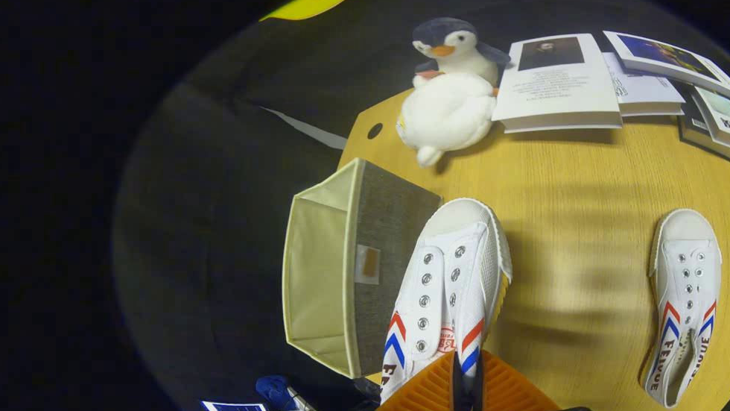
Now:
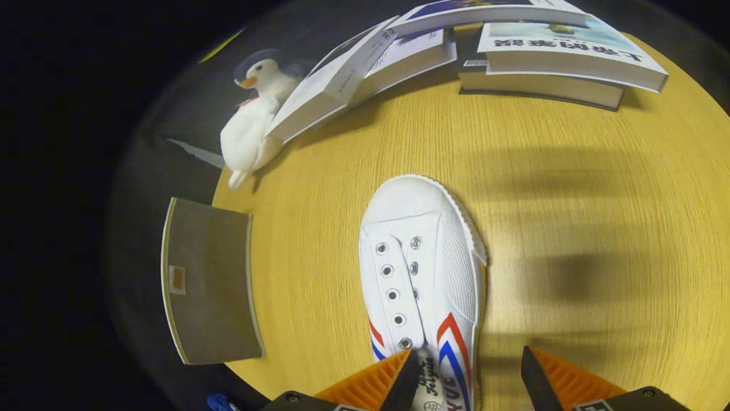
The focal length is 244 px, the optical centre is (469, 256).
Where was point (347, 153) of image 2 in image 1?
[599, 164]
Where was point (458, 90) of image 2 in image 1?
[678, 136]
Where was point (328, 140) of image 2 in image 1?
[566, 144]
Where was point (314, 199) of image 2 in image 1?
[568, 200]
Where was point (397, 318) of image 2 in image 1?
[688, 307]
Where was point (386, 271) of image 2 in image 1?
[687, 275]
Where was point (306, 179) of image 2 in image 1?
[548, 177]
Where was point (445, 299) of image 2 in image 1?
[713, 294]
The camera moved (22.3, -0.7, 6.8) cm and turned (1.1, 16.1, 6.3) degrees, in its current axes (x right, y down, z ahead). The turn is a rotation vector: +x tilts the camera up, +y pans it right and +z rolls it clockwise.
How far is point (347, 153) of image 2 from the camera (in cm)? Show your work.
Same point in image 1: (599, 164)
Lens distortion: too large to triangulate
Estimated depth ≈ 24.4 cm
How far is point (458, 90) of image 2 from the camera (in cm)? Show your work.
Same point in image 1: (678, 136)
Lens distortion: too large to triangulate
Estimated depth ≈ 21.7 cm
